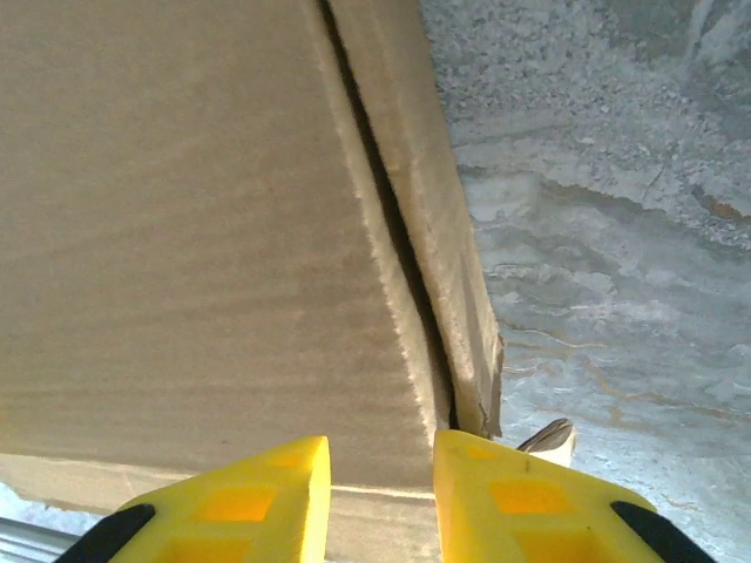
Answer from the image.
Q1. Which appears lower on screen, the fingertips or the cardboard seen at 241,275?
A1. the fingertips

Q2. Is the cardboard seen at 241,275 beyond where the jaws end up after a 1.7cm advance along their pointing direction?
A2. yes

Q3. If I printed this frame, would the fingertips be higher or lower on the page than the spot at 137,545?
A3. higher

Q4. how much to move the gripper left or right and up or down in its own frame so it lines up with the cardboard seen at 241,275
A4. 3.6cm to the left / 2.3cm up

